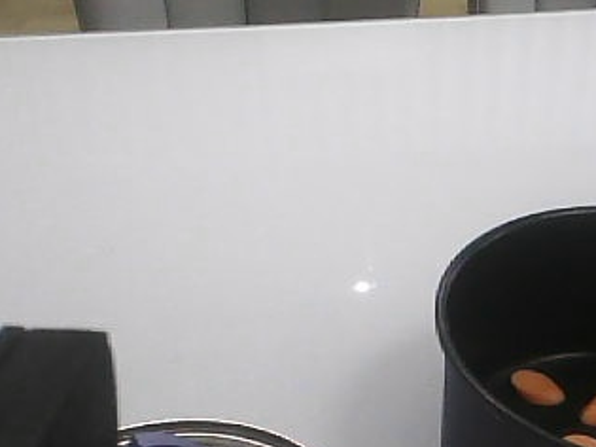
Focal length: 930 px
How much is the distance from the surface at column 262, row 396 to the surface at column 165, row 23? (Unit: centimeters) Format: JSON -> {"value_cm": 94.9}
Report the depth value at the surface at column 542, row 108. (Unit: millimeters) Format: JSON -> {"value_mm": 723}
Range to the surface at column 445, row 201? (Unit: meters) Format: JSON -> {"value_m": 0.609}
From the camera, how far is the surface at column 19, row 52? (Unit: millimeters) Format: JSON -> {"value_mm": 848}
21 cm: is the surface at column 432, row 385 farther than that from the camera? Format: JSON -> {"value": true}
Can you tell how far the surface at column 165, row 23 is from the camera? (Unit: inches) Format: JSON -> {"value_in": 52.0}
